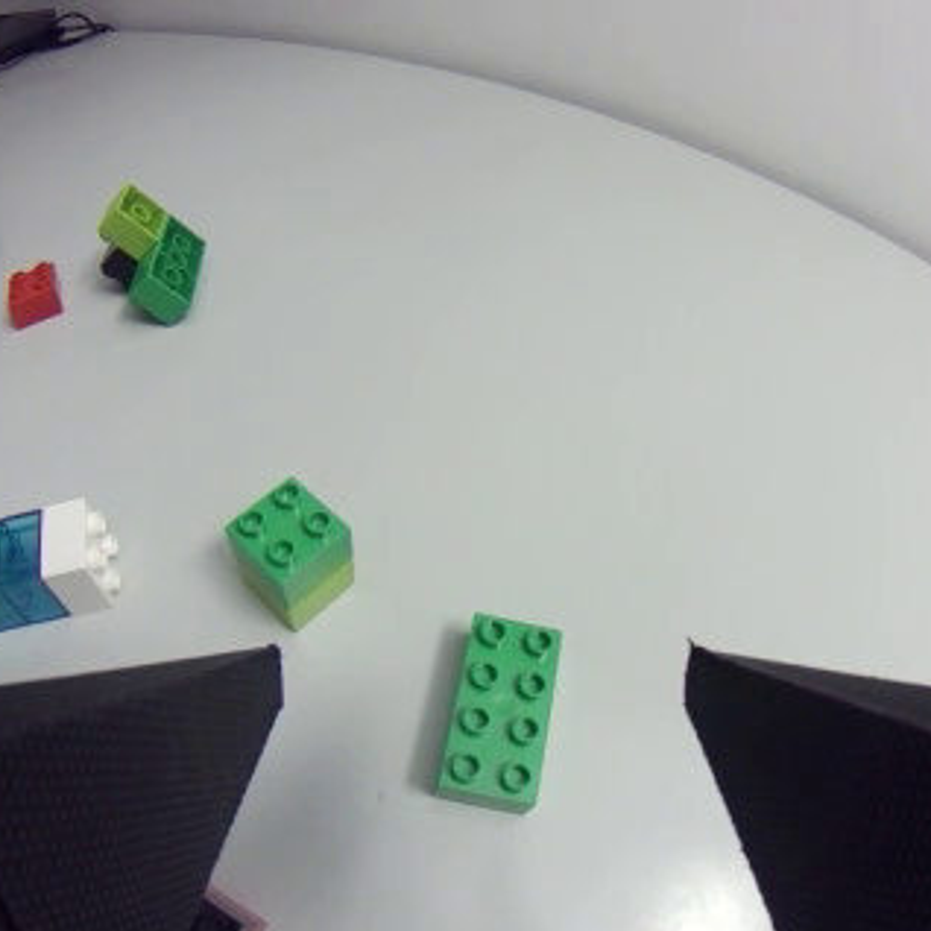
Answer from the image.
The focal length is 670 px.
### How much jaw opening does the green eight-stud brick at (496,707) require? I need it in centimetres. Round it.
3 centimetres.

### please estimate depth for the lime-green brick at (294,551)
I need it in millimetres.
207 millimetres.

